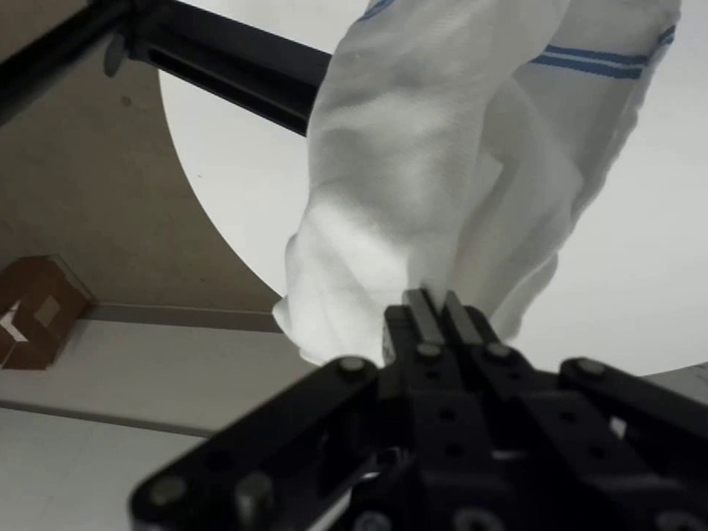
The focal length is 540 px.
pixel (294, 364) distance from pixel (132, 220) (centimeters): 84.5
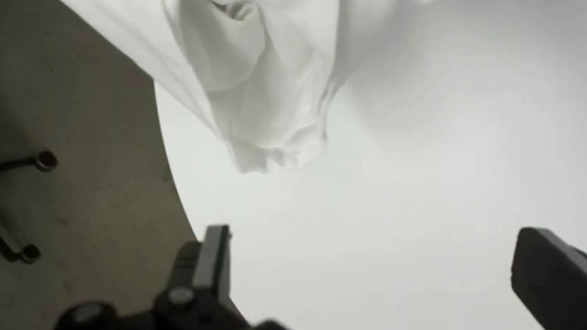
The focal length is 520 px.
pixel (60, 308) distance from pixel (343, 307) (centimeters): 156.0
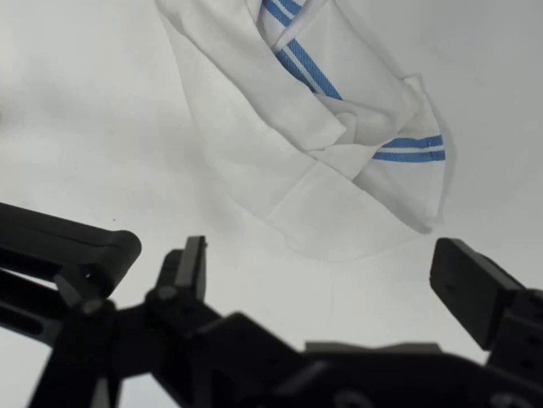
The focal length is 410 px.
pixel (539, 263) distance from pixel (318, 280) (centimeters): 22.5
